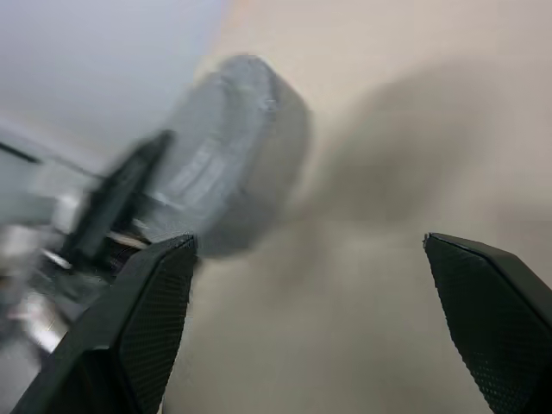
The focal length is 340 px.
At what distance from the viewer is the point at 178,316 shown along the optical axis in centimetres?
8.7

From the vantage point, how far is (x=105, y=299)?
0.218 ft

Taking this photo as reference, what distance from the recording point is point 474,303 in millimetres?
77

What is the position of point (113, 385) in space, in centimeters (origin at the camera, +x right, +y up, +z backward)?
(-2.8, -3.1, -5.9)

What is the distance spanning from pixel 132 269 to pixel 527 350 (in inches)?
3.11

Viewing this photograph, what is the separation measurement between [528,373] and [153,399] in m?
0.072

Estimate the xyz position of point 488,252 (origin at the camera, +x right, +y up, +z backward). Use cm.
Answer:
(4.8, -1.0, -7.6)

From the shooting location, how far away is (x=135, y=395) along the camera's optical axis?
6.2 cm

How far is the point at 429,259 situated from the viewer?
0.101 m

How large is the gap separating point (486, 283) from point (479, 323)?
10 millimetres

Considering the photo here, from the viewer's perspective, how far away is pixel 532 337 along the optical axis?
0.197 feet

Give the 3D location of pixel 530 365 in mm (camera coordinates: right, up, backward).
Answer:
(46, -28, -61)

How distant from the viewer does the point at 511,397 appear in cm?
6.5

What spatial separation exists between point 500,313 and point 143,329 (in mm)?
71

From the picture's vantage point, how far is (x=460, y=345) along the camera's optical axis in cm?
8.4

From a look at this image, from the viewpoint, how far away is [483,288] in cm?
7.3
